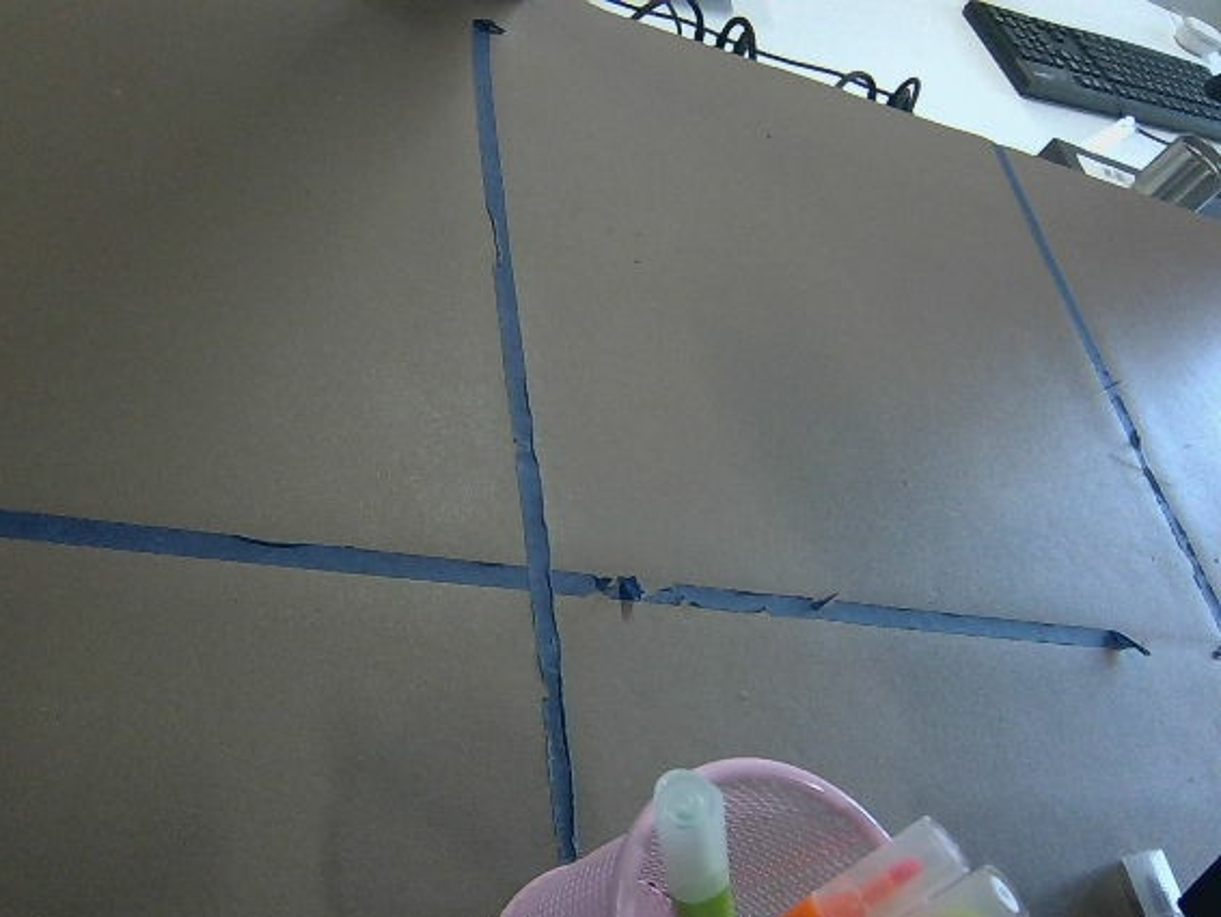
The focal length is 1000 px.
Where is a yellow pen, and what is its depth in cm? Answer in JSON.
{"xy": [978, 911], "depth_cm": 23.1}
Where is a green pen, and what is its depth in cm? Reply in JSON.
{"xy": [691, 825], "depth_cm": 21.8}
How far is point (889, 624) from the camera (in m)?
0.43
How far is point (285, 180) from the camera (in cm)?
43.1
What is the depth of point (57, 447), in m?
0.33
